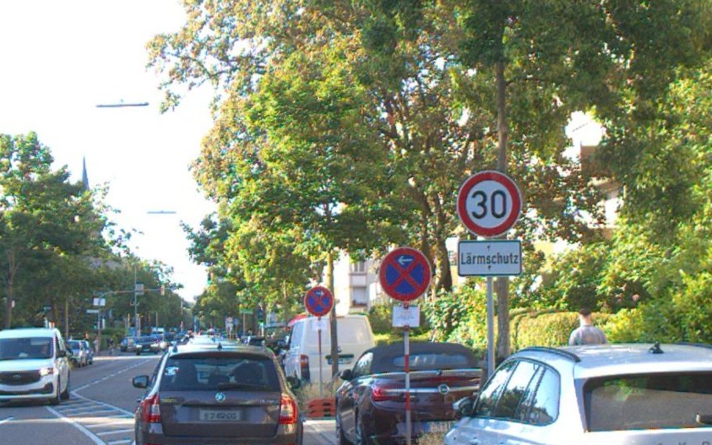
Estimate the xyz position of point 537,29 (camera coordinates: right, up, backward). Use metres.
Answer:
(1.56, 1.59, -12.13)

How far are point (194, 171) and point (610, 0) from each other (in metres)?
24.5

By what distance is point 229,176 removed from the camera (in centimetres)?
3463

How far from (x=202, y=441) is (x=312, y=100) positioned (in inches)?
639

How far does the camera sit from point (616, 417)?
751 cm

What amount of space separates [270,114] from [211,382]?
53.3ft

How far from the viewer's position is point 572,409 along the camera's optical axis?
7.79 meters

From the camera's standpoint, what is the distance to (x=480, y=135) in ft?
127

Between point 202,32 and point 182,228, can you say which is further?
point 182,228

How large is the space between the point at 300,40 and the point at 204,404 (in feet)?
73.7

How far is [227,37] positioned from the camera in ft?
127

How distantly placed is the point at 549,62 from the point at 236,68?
26.7 metres

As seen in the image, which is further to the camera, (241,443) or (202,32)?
(202,32)

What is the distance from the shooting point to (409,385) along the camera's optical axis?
1514cm

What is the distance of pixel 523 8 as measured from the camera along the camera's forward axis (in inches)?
513

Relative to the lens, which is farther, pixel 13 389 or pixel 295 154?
pixel 13 389

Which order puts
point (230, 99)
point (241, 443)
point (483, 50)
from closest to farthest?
point (241, 443) → point (483, 50) → point (230, 99)

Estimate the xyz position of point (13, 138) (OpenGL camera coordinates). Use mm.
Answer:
(-13180, 3136, -52026)

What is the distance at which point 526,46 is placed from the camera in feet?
39.8

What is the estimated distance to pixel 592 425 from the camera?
24.7 feet

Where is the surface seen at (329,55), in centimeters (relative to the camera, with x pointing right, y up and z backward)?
(-58, 347, -3019)

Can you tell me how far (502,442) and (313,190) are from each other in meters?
19.5

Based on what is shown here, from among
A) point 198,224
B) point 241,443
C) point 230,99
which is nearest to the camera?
point 241,443
